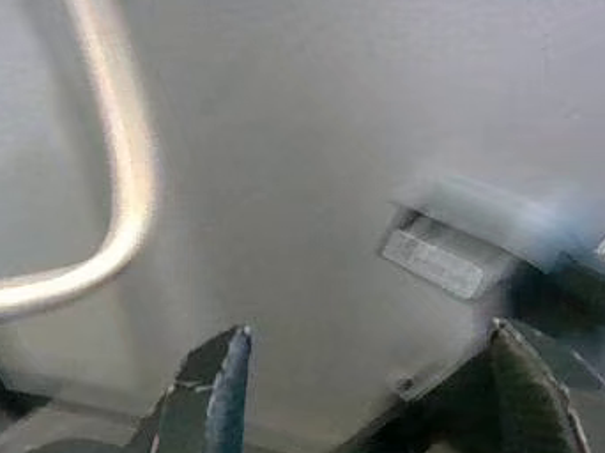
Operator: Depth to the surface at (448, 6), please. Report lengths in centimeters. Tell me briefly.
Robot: The range from the camera to the surface at (448, 6) is 55.4 cm.
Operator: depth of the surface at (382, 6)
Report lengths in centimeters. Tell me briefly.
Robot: The surface at (382, 6) lies at roughly 57.1 cm from the camera.
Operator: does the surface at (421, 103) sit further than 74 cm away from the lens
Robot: Nope.
